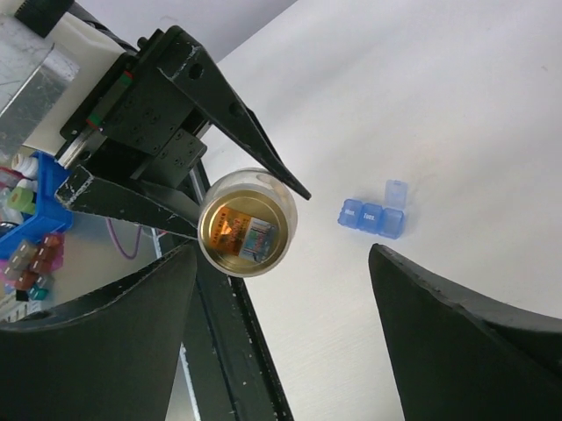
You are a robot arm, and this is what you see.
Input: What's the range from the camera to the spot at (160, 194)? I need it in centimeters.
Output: Estimated at 20.1 cm.
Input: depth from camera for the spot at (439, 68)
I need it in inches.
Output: About 20.9 in from the camera.
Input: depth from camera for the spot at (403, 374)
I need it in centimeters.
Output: Roughly 10.9 cm.
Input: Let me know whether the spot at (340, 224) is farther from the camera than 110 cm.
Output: no
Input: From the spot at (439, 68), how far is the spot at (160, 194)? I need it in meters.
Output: Just about 0.500 m.
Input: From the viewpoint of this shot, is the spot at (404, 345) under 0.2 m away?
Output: yes
